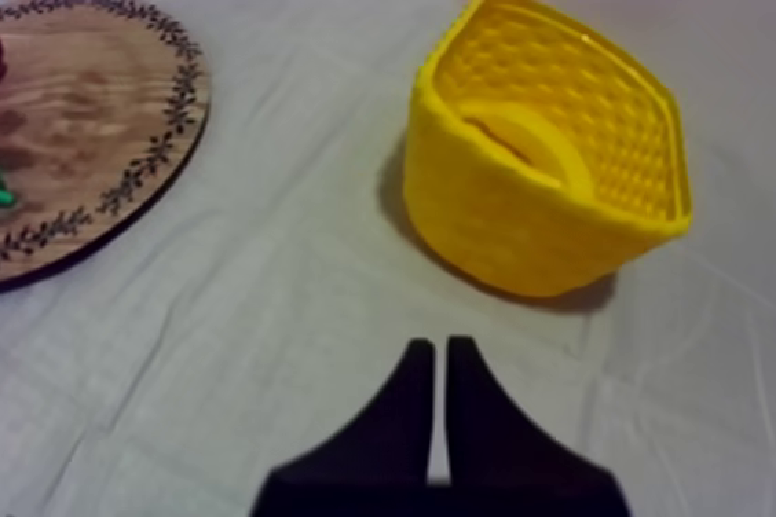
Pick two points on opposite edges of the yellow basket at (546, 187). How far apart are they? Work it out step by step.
Real span ≈ 15.7 cm
Edge pixels: (417, 79), (665, 240)
Span in the image = sqrt((665 - 417)^2 + (240 - 79)^2) = 296 px
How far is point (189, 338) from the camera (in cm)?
24.8
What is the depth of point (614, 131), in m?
0.422
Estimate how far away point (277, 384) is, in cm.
25.6
